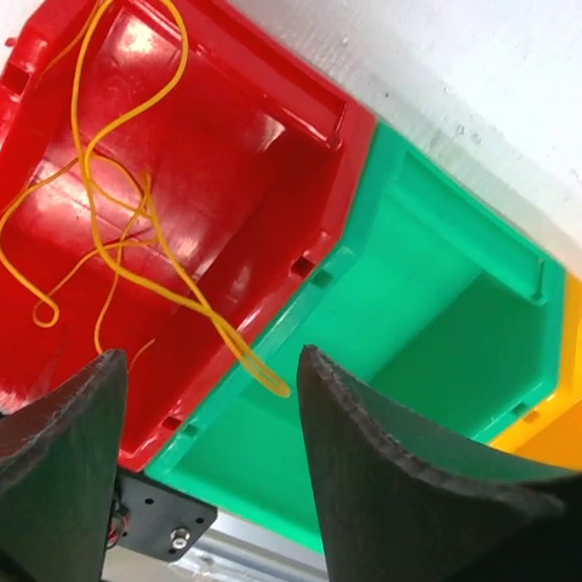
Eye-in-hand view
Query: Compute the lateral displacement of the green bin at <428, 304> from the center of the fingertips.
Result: 11.7 centimeters right
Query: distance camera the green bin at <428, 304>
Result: ~28.4 centimeters
